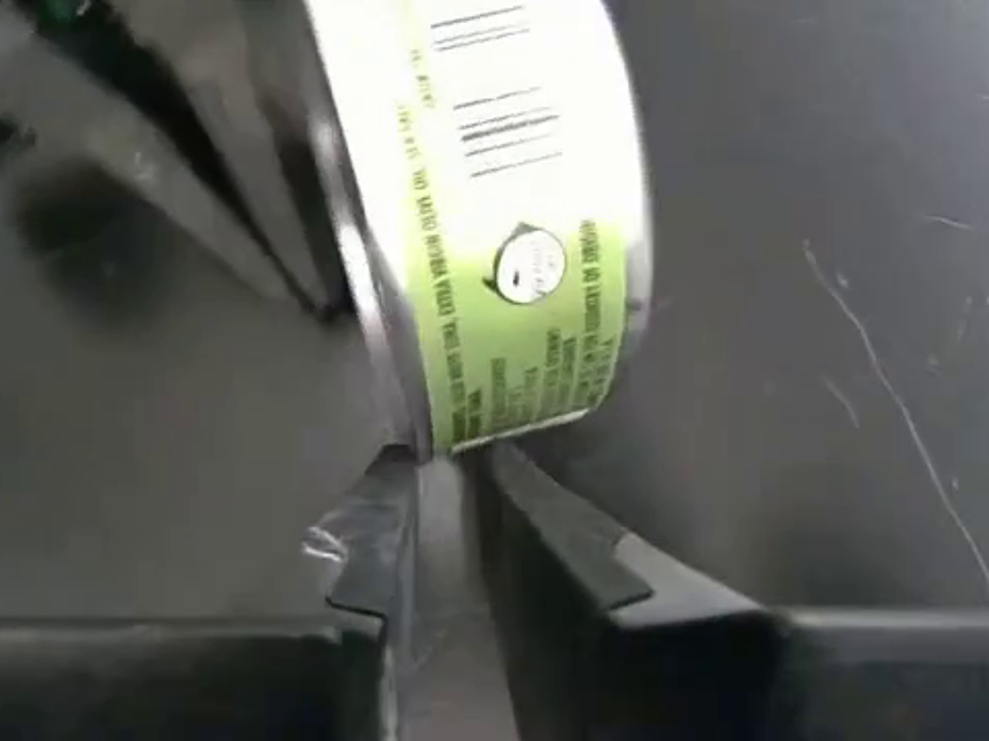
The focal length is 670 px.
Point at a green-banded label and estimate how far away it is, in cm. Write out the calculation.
Location: (509, 153)
Edges: (408, 225), (621, 225)
Span in the image = 621 - 408 = 213 px
Physical span: about 2.4 cm
Depth = focal length * physical span / span in the image = 670 * 2.4 / 213 = 7.5 cm
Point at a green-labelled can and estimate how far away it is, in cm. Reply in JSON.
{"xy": [472, 126], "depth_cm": 6.9}
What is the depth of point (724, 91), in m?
0.144
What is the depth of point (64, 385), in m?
0.175
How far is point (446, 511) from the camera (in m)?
0.141
